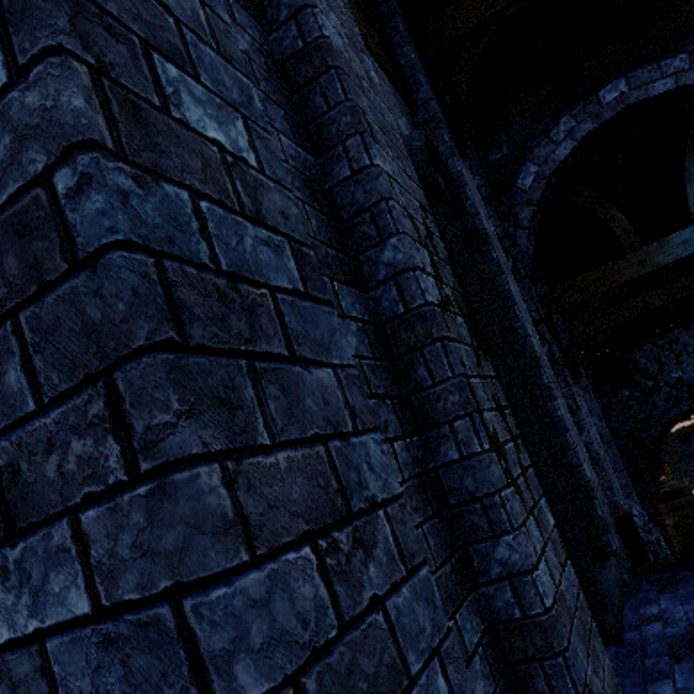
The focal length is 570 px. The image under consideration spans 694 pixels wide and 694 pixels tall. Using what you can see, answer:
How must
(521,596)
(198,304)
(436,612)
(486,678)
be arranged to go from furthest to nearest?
(521,596) > (486,678) > (436,612) > (198,304)

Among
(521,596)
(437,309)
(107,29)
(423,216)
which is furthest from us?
(423,216)

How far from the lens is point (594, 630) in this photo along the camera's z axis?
303 centimetres

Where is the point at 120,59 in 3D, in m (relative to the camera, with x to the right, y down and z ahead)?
(-0.45, -0.56, 1.21)

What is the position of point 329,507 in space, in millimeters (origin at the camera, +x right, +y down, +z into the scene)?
(-36, 338, 1164)

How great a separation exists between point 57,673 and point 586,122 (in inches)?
392

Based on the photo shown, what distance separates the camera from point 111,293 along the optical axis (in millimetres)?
953

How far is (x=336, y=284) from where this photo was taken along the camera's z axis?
257 cm

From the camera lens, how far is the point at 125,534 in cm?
91

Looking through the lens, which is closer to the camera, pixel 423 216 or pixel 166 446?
pixel 166 446

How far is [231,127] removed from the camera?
5.06ft

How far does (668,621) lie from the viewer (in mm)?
4522

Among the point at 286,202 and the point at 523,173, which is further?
the point at 523,173

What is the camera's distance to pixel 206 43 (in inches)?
64.1

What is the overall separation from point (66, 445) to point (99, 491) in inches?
4.2

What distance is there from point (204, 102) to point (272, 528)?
1.05 metres

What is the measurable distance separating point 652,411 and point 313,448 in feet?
59.0

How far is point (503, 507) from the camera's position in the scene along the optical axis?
2494mm

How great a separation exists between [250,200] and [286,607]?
97 cm

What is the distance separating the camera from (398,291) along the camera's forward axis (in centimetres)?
278

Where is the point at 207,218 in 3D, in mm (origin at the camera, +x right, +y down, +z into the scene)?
(-290, -263, 1240)

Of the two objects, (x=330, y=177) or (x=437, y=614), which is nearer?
(x=437, y=614)

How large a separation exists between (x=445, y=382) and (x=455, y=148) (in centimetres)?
513
